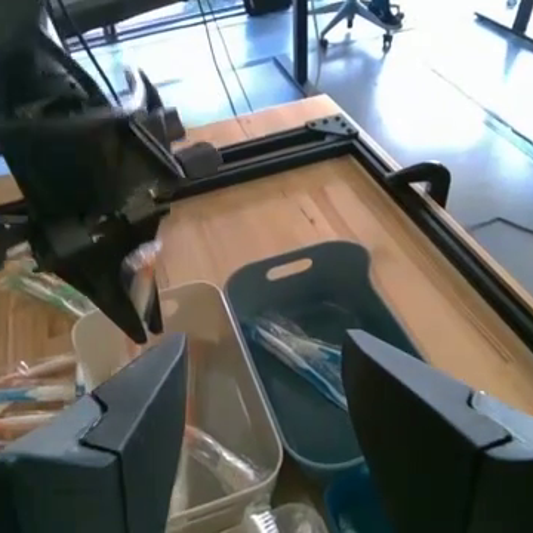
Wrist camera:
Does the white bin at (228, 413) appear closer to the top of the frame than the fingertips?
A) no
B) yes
A)
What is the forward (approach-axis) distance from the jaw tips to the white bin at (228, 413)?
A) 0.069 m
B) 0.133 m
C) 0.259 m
C)
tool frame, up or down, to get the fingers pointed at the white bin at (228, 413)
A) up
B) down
B)
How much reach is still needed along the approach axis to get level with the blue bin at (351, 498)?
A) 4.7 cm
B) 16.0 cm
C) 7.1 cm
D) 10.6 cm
B)
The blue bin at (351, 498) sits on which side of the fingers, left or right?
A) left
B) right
B)
